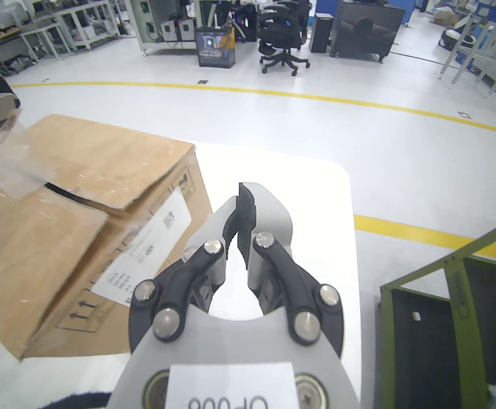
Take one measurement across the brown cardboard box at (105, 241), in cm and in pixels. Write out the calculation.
Real size ≈ 29.1 cm
Edge pixels: (105, 124), (105, 353)
Size in the image = 353 − 124 = 229 px
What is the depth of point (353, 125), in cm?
154.1
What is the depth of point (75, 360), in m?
0.236
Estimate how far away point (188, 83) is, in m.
2.167
